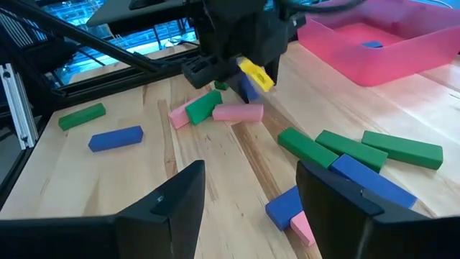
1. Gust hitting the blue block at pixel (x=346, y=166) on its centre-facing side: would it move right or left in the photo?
right
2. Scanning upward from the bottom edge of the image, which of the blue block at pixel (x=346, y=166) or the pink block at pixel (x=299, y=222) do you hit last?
the blue block
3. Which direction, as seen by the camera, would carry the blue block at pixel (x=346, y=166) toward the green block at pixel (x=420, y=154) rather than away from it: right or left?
right
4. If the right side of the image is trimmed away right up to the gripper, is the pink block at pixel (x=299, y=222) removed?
yes
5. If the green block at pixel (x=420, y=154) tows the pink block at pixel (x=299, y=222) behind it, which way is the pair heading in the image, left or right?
right
